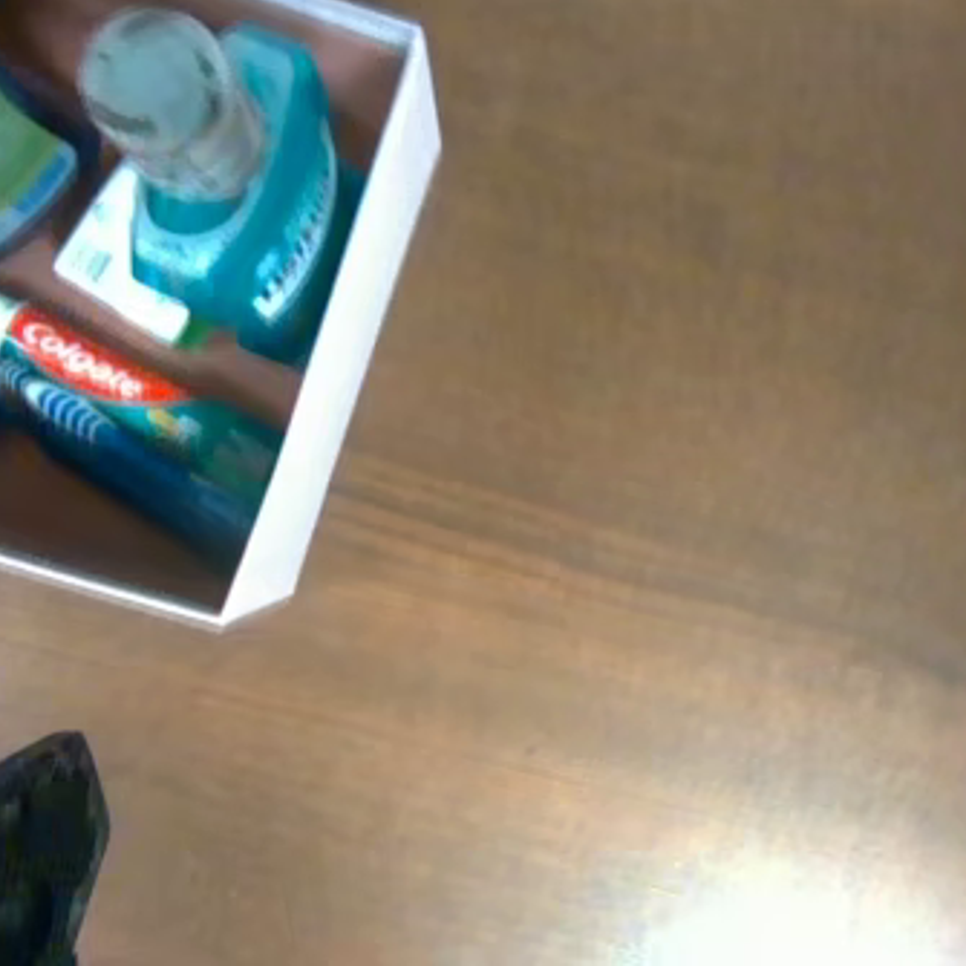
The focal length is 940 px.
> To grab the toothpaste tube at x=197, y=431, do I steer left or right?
Left.
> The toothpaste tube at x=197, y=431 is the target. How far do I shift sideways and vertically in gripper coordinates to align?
Left 139 millimetres; down 75 millimetres.
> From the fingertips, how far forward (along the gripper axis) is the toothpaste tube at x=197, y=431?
258 millimetres.
